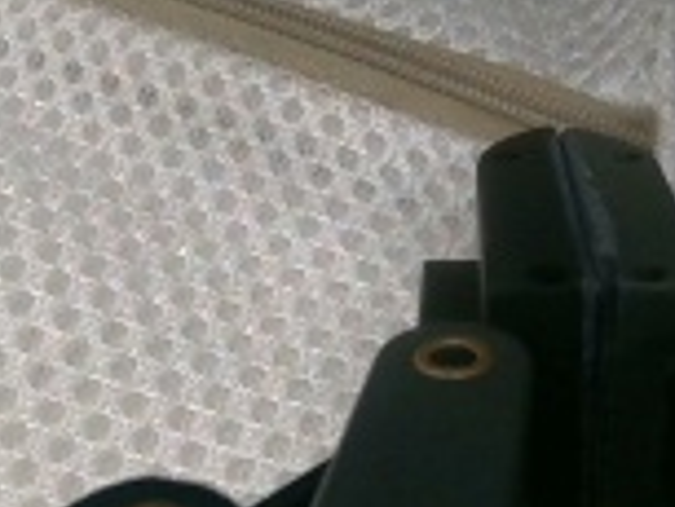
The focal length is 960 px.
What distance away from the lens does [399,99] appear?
0.11 metres

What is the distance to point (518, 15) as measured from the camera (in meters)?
0.12

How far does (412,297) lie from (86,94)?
4.7 cm

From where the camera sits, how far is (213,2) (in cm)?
12.3

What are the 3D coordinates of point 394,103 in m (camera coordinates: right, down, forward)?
(0.007, -0.018, 0.112)

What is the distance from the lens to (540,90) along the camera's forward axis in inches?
4.42

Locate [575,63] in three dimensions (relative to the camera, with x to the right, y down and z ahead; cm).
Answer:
(2.9, -2.3, 11.4)

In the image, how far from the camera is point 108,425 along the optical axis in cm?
10.2

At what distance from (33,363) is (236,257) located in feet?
0.08

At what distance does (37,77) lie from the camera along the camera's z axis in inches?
4.75

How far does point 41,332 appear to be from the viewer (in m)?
0.11

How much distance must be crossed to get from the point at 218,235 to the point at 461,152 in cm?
2.9

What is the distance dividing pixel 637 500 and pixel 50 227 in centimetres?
7.1

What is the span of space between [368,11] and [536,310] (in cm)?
6.1

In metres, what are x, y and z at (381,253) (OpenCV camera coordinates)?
(0.005, 0.000, 0.106)

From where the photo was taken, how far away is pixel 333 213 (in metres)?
0.11

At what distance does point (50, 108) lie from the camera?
0.12 m
